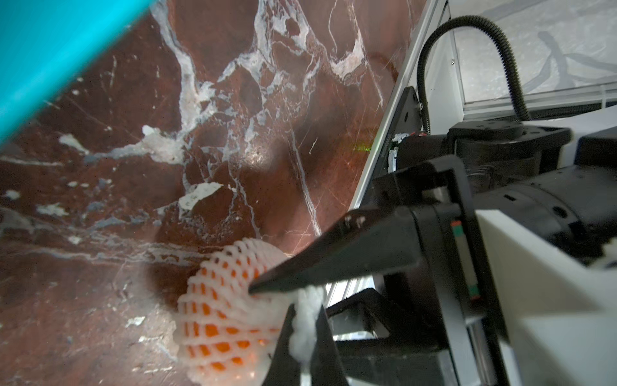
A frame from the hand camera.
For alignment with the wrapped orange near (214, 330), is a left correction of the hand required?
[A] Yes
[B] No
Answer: [A]
